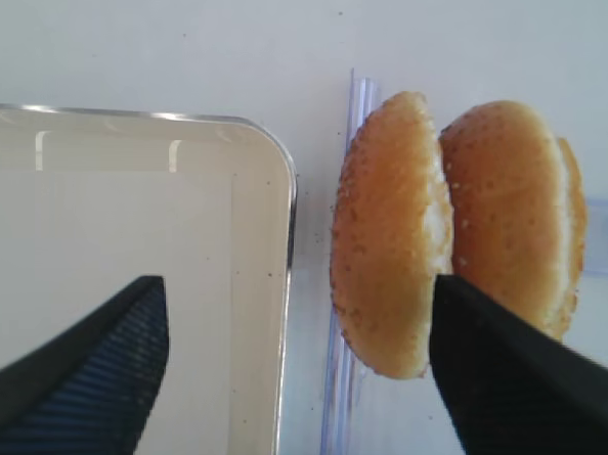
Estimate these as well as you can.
**Question:** Tell me the distance between the camera and the spot at pixel (597, 67). Use cm. Digits only.
**Answer:** 21.2

**Question:** Looking at this photo, what's the depth of the spot at pixel (541, 376)? Use cm. Digits only.
**Answer:** 7.6

**Question:** How far away does the spot at pixel (485, 167) sit from the point where this was shot? Use cm. Digits only.
**Answer:** 14.4

